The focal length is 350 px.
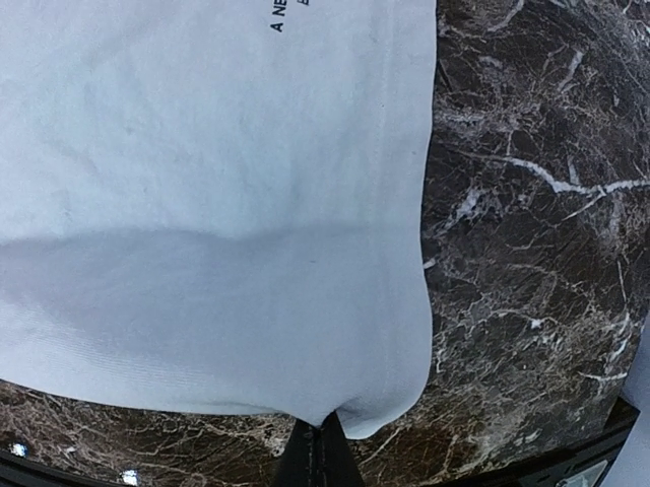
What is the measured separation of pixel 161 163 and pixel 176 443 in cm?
15.4

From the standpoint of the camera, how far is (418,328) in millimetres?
164

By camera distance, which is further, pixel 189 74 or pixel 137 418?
pixel 137 418

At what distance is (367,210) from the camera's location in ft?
0.502

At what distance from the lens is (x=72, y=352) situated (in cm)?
13.5

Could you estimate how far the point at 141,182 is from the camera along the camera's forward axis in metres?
0.138

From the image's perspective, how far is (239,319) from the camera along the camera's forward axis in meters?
0.148

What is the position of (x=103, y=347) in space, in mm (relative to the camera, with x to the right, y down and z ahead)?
(-99, 48, 137)

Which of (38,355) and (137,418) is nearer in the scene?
(38,355)

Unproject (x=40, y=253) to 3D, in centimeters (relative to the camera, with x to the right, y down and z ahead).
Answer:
(-13.6, 0.4, 13.4)

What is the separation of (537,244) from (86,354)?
245 mm

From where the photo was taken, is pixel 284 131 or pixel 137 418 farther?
pixel 137 418

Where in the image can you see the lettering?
[278, 10]

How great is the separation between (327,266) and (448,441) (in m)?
0.151

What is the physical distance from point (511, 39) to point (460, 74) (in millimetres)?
46

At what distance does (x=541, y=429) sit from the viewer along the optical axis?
0.681 ft

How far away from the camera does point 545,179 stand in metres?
0.165

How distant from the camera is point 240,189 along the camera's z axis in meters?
0.144
